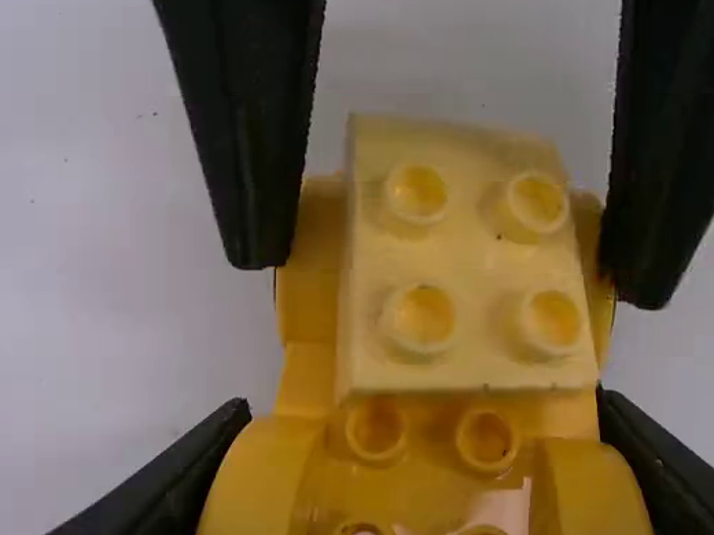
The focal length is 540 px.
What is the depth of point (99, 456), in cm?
10.1
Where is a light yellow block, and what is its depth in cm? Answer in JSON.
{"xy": [464, 286], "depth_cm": 7.3}
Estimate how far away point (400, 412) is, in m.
0.08
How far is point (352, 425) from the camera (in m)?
0.08
